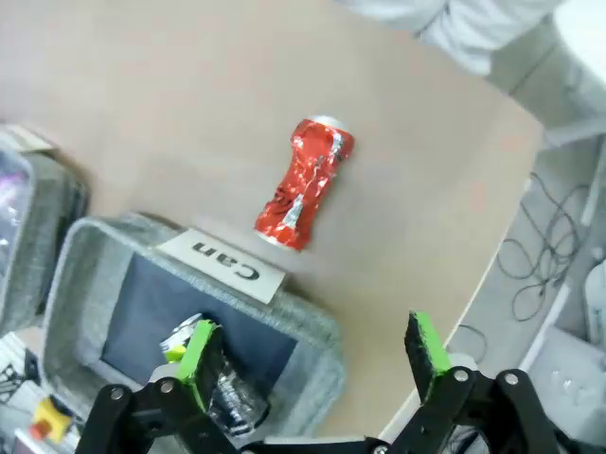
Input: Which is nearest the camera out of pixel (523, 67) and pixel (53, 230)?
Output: pixel (53, 230)
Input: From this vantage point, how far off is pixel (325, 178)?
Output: 0.302 metres
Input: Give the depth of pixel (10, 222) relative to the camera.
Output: 0.326 metres
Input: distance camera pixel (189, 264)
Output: 0.278 metres
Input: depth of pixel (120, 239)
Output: 0.266 metres
